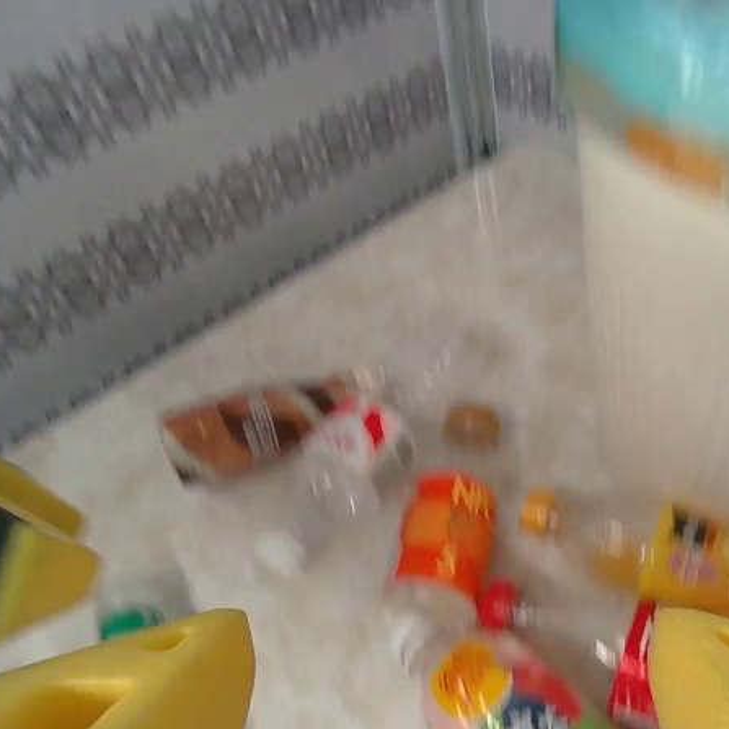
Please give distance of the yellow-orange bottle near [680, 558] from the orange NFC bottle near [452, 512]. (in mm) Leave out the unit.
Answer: 130
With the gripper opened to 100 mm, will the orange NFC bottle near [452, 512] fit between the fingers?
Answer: Yep
